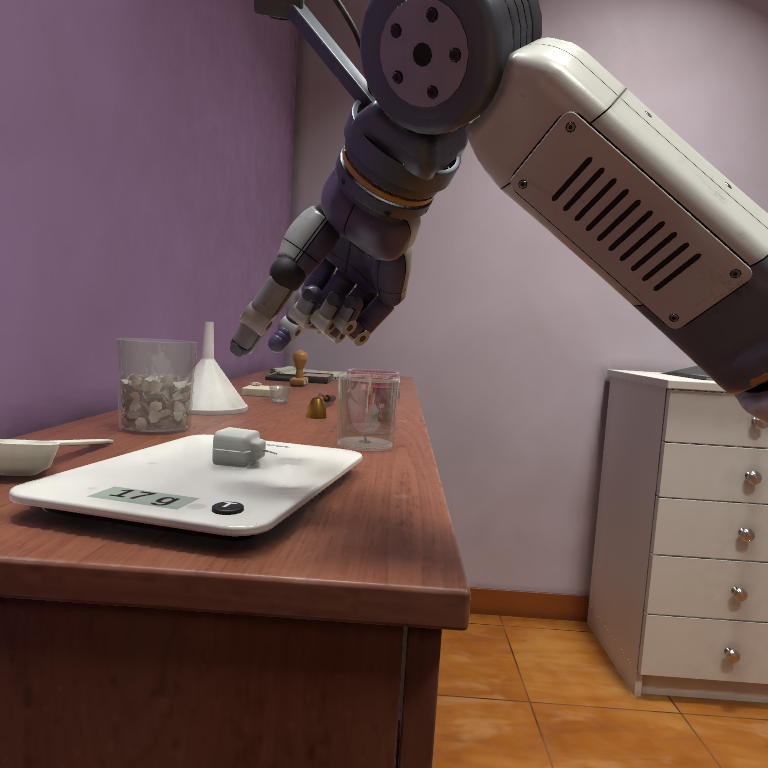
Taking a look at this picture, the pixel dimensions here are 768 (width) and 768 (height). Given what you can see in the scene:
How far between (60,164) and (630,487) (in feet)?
5.10

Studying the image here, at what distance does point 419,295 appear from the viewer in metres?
1.84

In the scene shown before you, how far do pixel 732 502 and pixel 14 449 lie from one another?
1575mm

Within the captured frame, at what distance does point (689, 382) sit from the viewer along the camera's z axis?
1.42 meters

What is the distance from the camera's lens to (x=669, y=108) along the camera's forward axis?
5.805 feet

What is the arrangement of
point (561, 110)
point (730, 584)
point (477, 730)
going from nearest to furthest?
point (561, 110) < point (477, 730) < point (730, 584)

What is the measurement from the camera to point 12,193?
21.48 inches

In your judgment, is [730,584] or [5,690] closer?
[5,690]

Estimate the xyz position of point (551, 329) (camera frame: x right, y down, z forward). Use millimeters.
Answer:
(540, -176, 1840)

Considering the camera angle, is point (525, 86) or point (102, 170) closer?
point (525, 86)

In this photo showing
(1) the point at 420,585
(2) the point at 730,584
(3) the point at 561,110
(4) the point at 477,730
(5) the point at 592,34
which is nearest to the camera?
(3) the point at 561,110

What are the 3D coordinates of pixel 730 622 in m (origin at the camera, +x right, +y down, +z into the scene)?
(0.897, 0.617, 1.477)

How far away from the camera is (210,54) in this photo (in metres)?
1.04

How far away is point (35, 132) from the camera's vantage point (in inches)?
22.57

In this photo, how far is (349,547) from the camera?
0.33m

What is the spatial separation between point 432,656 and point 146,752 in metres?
0.16

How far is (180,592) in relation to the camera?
287mm

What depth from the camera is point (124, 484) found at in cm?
36.5

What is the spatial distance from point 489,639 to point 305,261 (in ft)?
5.57

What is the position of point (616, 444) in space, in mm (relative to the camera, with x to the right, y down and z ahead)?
(713, 186, 1750)

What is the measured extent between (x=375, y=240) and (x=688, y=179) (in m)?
0.16

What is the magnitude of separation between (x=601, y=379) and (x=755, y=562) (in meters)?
0.66

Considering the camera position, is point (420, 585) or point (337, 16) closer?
point (420, 585)
